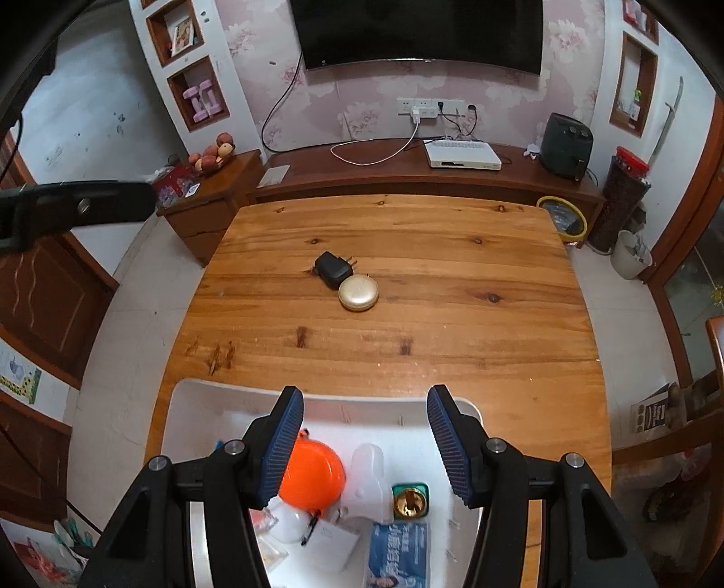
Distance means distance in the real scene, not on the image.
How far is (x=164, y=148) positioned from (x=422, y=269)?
9.441ft

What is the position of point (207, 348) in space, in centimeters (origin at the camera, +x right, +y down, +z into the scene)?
(-23.8, 4.3, 36.9)

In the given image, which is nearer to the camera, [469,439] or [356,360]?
[469,439]

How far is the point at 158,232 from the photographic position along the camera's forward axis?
178.0 centimetres

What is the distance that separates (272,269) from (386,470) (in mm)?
340

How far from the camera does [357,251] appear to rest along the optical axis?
0.427 metres

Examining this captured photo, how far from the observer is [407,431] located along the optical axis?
0.284 metres

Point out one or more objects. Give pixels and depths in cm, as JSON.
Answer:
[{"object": "white bin", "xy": [190, 398], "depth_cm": 26.5}, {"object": "orange disc", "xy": [312, 475], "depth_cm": 23.3}]

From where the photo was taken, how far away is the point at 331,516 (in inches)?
9.24

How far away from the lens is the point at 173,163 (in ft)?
3.073

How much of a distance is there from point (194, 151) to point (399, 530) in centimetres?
175.5

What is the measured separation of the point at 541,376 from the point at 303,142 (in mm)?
1514

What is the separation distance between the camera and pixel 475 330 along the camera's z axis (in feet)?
1.108

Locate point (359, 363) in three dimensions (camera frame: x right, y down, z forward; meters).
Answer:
(-0.008, 0.052, 0.334)

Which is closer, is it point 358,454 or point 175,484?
point 175,484

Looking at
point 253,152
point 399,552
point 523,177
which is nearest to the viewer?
point 399,552

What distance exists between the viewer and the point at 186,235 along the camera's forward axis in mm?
1195

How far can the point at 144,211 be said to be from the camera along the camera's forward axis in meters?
0.085
